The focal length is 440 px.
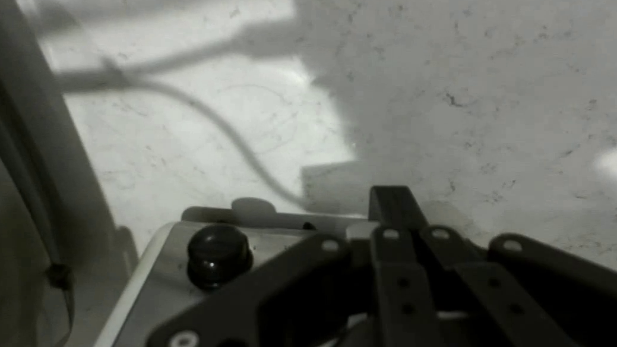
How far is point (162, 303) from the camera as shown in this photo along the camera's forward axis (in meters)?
0.188

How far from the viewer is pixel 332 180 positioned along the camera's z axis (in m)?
0.227

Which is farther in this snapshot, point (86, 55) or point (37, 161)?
point (37, 161)

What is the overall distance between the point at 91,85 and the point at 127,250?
124mm

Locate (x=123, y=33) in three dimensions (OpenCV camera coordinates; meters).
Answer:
(-0.081, -0.061, 0.189)

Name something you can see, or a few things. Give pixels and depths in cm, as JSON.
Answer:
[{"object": "toaster", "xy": [158, 309], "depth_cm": 18.6}, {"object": "black knob", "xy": [218, 256], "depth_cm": 18.9}]

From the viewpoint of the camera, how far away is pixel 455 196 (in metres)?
0.223

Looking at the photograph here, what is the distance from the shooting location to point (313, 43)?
0.181 metres

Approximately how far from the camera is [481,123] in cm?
19.4

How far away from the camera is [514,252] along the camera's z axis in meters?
0.116

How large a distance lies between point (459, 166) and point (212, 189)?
131 millimetres

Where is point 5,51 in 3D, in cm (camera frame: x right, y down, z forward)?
(-14.1, -5.7, 20.3)

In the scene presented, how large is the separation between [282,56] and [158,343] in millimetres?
133

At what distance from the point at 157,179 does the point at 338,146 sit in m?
0.105

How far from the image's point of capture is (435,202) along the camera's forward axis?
227 millimetres

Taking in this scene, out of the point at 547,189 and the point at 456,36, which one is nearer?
the point at 456,36

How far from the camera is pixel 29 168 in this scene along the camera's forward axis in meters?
0.206

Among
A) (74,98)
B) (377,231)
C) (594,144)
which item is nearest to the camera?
(377,231)
